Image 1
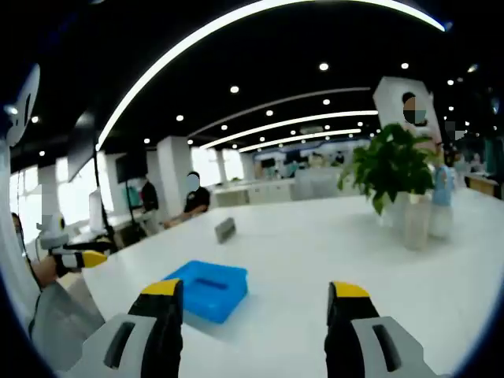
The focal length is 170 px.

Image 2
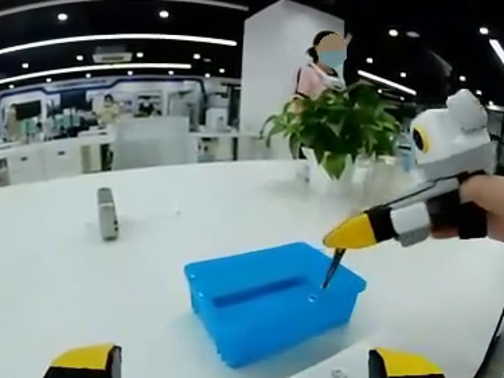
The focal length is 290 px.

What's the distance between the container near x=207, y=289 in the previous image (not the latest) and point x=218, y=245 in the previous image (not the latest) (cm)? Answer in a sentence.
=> In the real scene, the container near x=207, y=289 in the previous image (not the latest) and point x=218, y=245 in the previous image (not the latest) are separated by 26.7 cm, point to point.
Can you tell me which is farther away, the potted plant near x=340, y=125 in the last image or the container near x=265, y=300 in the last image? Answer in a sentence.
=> Of the two, the potted plant near x=340, y=125 in the last image and the container near x=265, y=300 in the last image, the farther is the potted plant.
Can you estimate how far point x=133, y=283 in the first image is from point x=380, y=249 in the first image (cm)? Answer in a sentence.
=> The distance separating point x=380, y=249 in the first image and point x=133, y=283 in the first image is roughly 69.4 cm.
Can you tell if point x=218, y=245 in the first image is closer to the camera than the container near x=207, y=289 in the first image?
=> no
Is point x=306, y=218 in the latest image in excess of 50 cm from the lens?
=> yes
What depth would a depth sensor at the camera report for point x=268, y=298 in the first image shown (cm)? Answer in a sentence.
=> The camera sees point x=268, y=298 in the first image shown at a depth of 28.8 cm.
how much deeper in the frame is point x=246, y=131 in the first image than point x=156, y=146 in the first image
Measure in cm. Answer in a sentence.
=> The offset in depth of point x=246, y=131 in the first image relative to point x=156, y=146 in the first image is 104.3 cm.
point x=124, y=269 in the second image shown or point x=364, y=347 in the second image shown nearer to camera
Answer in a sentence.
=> Looking at point x=124, y=269 in the second image shown and point x=364, y=347 in the second image shown, what sits nearer the lens is point x=364, y=347 in the second image shown.
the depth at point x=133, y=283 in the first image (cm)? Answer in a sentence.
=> The scene depth at point x=133, y=283 in the first image is 35.0 cm.
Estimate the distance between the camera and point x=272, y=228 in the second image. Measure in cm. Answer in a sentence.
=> From the lens, point x=272, y=228 in the second image is about 55.0 cm away.
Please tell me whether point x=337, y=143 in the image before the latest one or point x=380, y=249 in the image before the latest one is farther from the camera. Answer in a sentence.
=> Between point x=337, y=143 in the image before the latest one and point x=380, y=249 in the image before the latest one, the more distant from the lens is point x=337, y=143 in the image before the latest one.
